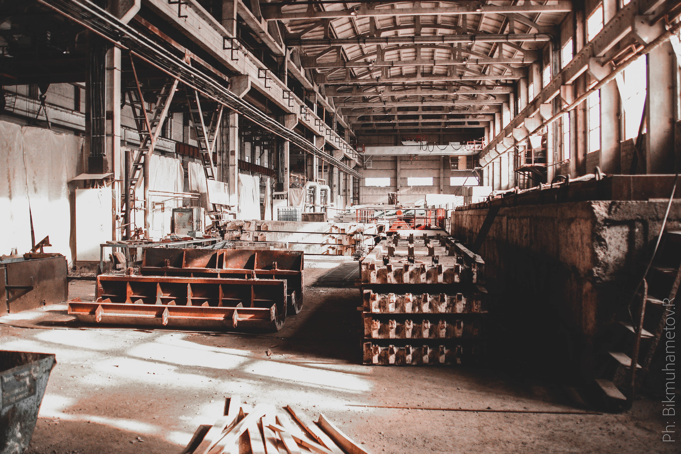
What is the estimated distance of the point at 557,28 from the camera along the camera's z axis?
16156 millimetres

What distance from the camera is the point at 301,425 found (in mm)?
2943

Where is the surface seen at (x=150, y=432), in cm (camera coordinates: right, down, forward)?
(-148, 160, 290)

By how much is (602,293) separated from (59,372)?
5469 mm

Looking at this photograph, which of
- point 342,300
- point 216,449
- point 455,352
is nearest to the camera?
point 216,449

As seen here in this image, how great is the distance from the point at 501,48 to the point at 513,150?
889cm

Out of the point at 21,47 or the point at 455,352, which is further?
the point at 21,47

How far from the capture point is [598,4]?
12.7 meters

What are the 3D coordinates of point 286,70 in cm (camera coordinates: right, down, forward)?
(-253, -733, 1752)

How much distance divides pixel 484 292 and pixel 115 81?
9705mm

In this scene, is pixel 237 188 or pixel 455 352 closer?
pixel 455 352

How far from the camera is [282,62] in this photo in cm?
1745

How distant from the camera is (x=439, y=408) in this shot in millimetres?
3258

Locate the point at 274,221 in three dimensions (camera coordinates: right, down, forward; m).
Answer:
(-2.25, -0.18, 12.78)

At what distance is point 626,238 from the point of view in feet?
10.9

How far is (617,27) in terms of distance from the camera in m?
8.63

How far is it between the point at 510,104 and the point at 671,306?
2592cm

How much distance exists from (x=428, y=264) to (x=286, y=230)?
8393 millimetres

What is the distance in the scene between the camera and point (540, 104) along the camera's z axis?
585 inches

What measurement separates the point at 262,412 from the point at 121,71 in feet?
39.6

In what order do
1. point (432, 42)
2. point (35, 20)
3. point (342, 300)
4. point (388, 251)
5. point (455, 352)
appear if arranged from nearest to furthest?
point (455, 352) → point (388, 251) → point (342, 300) → point (35, 20) → point (432, 42)

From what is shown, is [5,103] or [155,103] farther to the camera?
[155,103]

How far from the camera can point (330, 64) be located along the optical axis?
1967 cm
